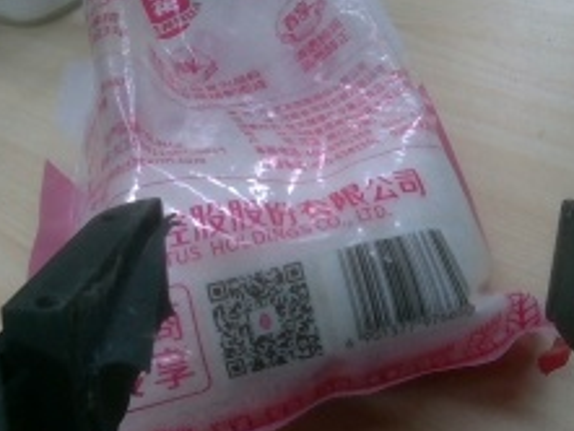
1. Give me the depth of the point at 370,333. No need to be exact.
125 mm.
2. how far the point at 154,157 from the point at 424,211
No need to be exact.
70 mm.
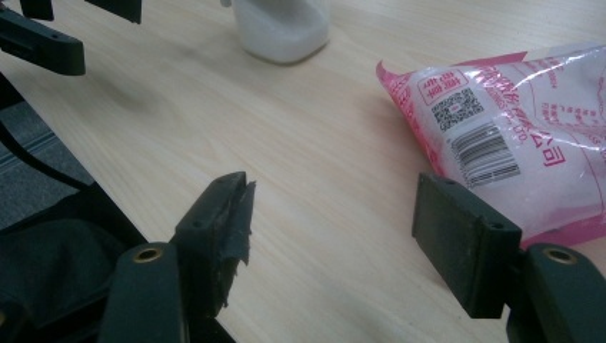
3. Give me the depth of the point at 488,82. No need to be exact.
158 mm.
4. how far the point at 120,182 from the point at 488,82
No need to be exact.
224 mm.
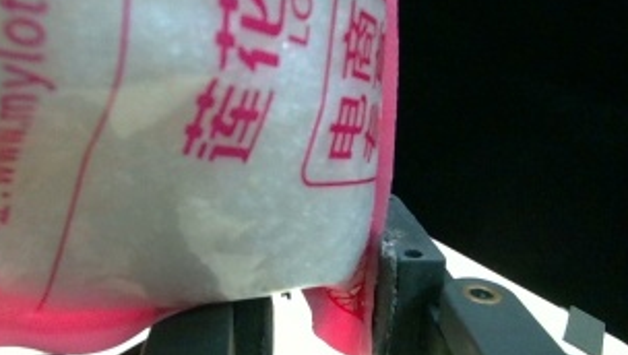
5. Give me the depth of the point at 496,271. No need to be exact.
323 mm.
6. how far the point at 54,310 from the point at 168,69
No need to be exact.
38 mm.
